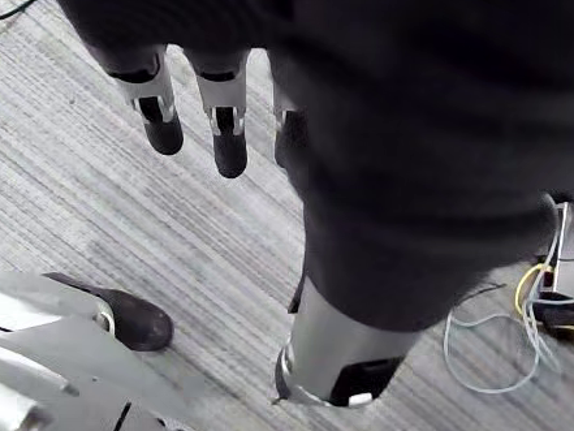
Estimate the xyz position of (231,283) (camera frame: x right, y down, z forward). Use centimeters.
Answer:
(-8.5, 10.3, 59.0)

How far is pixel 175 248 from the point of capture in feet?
1.888

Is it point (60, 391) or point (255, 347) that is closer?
point (60, 391)

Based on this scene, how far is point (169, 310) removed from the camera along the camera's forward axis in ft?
1.847

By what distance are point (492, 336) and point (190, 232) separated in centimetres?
54.3

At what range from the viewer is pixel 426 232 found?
0.215 ft

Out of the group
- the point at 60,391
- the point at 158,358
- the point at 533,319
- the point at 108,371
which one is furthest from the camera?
the point at 533,319

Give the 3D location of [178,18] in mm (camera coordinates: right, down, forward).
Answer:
(-20, -36, 72)

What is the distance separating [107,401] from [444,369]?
2.077 feet

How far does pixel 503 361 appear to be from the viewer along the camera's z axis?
0.688m

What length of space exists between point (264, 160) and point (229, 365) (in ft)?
1.035

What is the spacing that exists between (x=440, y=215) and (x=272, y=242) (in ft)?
1.822

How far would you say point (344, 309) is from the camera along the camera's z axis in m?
0.087

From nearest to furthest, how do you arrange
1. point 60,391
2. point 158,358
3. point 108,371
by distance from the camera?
point 60,391 < point 108,371 < point 158,358

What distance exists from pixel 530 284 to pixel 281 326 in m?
0.464

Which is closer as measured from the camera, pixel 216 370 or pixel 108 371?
pixel 108 371

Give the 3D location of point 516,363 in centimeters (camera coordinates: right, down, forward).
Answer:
(39.8, 25.9, 69.3)

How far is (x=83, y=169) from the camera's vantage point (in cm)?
55.5

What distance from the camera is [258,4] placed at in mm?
55

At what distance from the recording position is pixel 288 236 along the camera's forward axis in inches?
24.51

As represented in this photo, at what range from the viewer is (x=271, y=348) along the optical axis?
59.4 centimetres

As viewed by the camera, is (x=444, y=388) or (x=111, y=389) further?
(x=444, y=388)

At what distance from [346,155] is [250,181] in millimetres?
560
